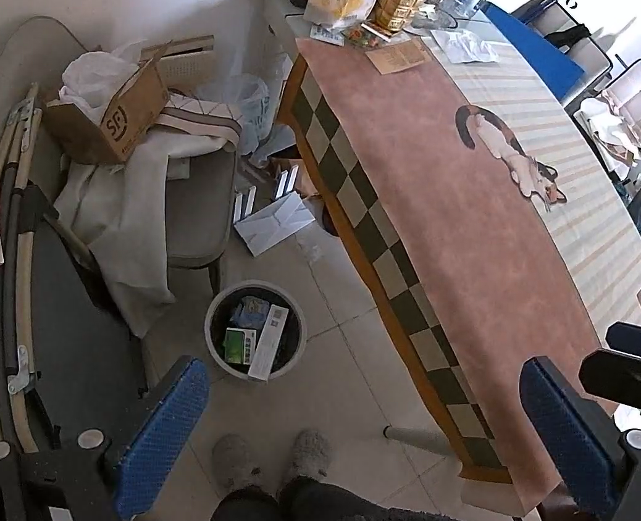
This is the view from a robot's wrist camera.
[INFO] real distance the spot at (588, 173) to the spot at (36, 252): 115.3 centimeters.
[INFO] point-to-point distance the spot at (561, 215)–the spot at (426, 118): 34.7 centimeters.
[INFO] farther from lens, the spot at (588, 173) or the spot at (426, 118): The spot at (588, 173).
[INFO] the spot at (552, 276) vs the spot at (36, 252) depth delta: 14.8 centimeters.
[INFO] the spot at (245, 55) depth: 91.8 centimeters.
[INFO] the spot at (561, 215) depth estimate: 66.6 centimeters.
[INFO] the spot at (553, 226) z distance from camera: 64.5 centimeters.
